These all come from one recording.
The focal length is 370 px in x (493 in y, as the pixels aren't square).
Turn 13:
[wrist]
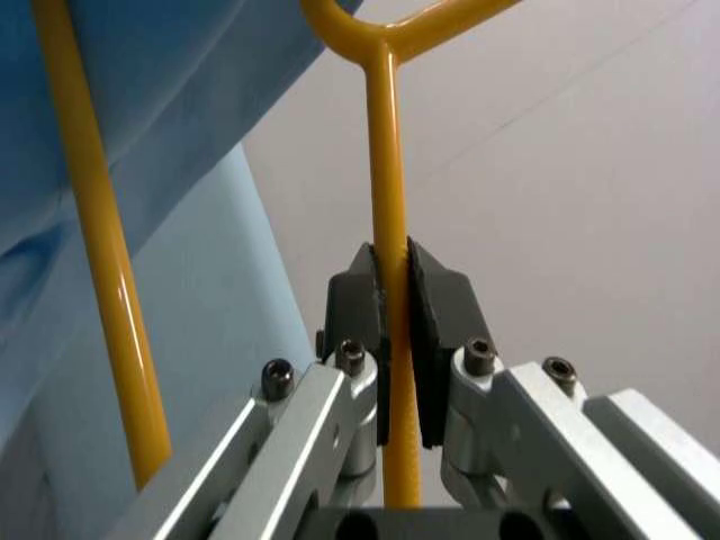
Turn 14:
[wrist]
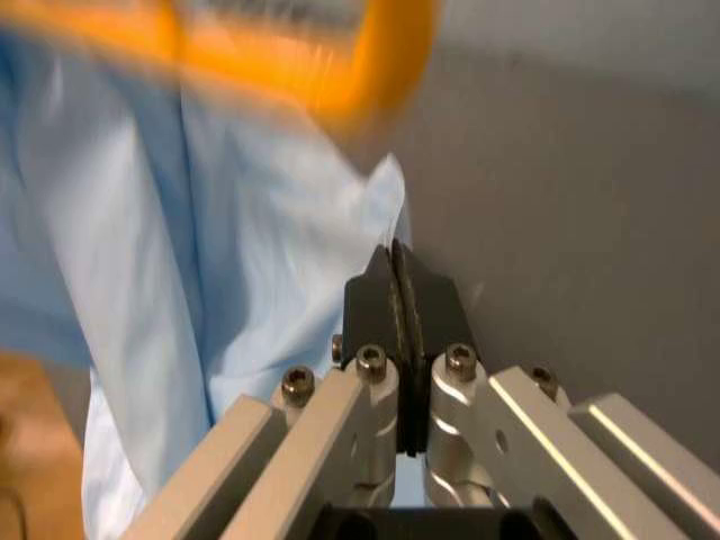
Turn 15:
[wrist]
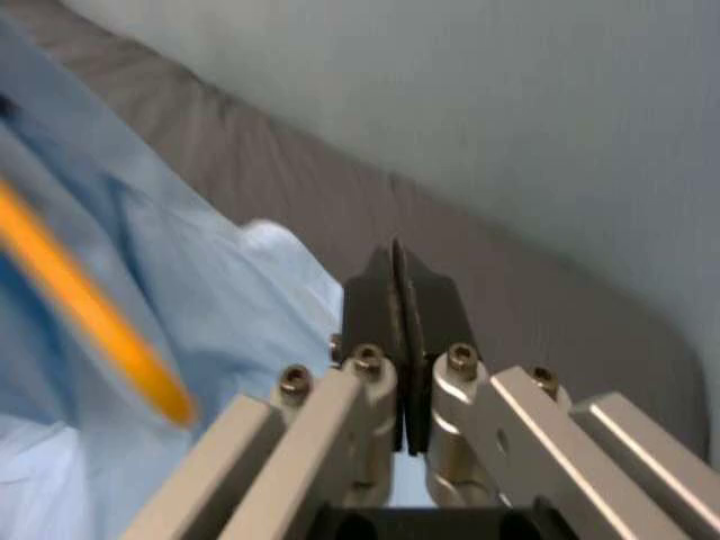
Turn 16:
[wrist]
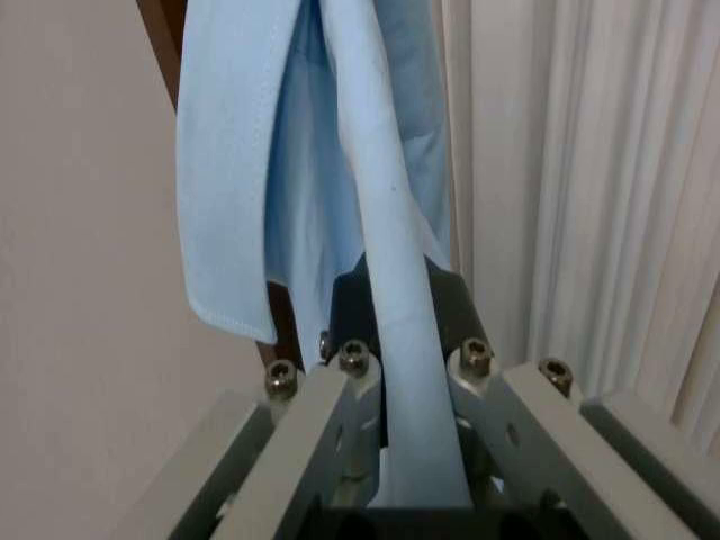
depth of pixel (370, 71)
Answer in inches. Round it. 5 inches
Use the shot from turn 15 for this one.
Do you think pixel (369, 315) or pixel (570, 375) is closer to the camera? pixel (369, 315)
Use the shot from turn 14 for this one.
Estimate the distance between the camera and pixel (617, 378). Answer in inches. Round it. 9 inches
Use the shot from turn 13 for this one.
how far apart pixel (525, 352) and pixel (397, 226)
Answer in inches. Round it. 20 inches
